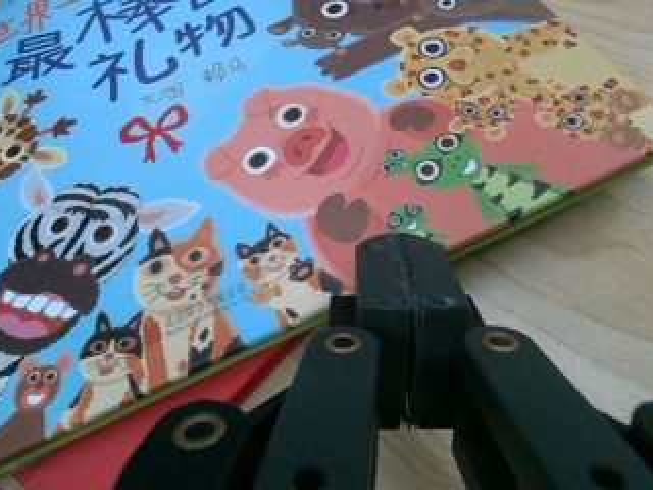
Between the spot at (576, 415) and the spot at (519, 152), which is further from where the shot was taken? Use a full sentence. Measured from the camera, the farther of the spot at (519, 152) and the spot at (576, 415) is the spot at (519, 152).
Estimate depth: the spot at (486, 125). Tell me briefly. The camera depth at the spot at (486, 125) is 0.115 meters.
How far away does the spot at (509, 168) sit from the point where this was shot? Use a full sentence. The distance between the lens and the spot at (509, 168) is 0.105 meters.
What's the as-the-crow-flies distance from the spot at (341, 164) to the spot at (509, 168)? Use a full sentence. As the crow flies, the spot at (341, 164) to the spot at (509, 168) is 0.043 meters.
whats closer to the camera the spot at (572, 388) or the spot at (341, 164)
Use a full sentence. The nearer to the camera, of the spot at (572, 388) and the spot at (341, 164), is the spot at (572, 388).
